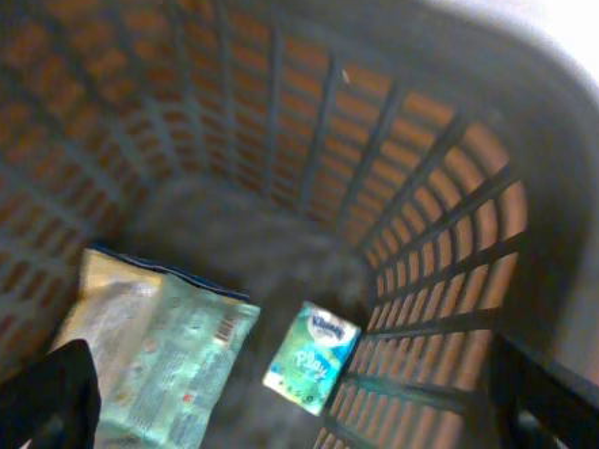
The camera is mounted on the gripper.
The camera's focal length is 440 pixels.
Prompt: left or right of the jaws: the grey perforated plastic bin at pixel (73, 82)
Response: left

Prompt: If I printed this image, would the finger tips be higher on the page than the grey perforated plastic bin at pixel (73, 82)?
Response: no

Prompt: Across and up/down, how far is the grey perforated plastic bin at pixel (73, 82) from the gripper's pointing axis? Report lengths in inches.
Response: 5.0 to the left, then 1.0 up

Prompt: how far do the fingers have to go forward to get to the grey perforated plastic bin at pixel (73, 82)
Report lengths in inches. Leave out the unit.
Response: 7.4

